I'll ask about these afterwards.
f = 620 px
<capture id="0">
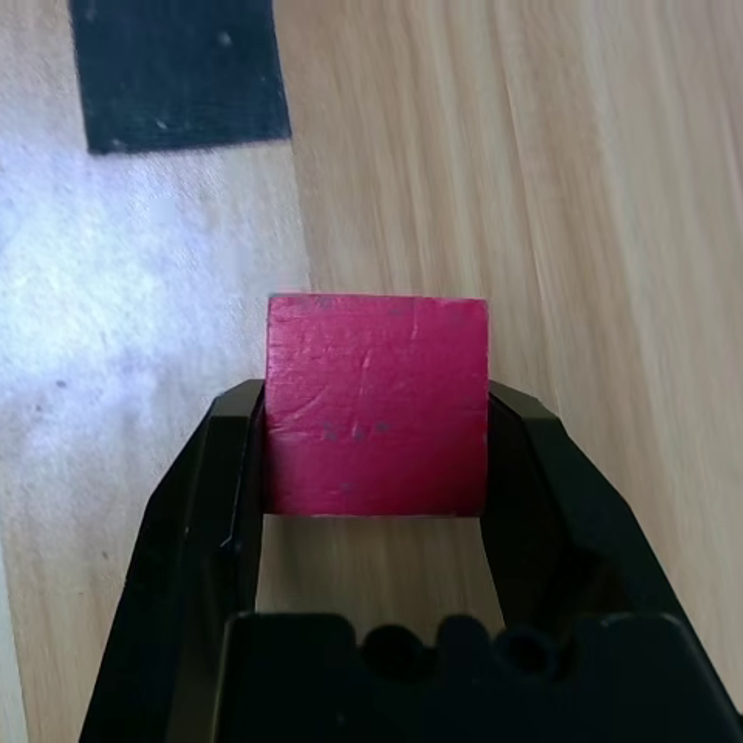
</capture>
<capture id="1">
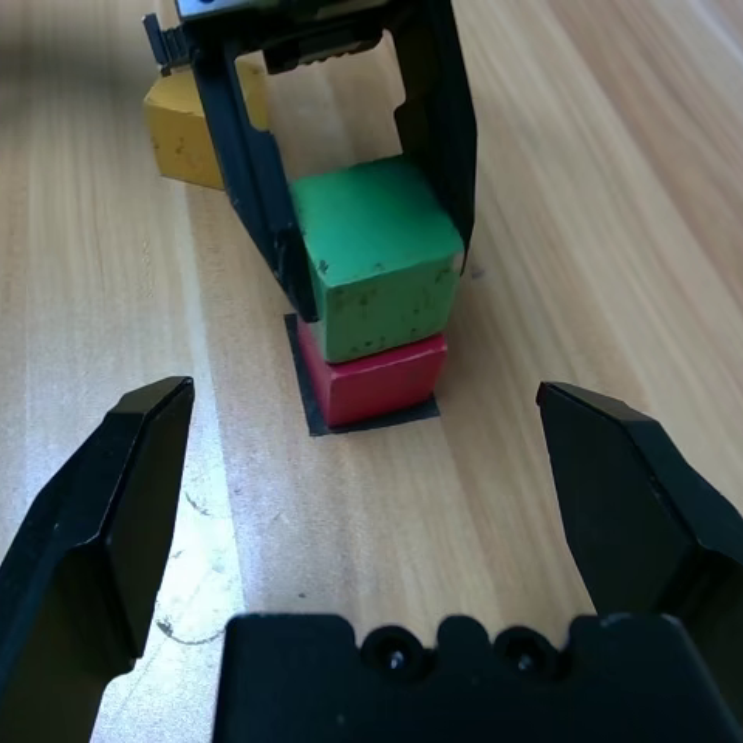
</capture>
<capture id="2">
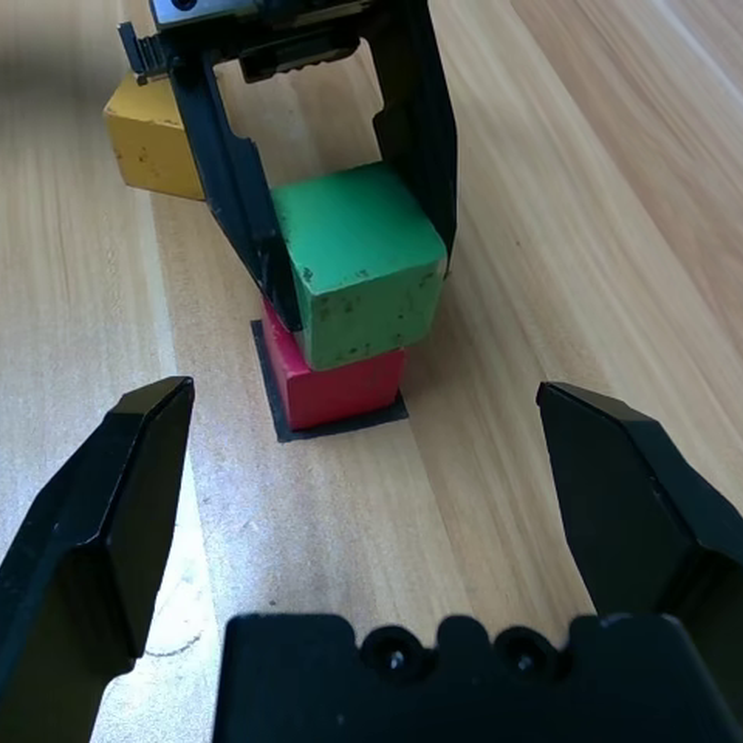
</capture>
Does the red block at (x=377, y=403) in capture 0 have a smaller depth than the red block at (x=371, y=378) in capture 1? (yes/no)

Yes

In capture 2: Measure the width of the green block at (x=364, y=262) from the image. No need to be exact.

43mm

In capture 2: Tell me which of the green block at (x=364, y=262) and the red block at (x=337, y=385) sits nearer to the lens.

The green block

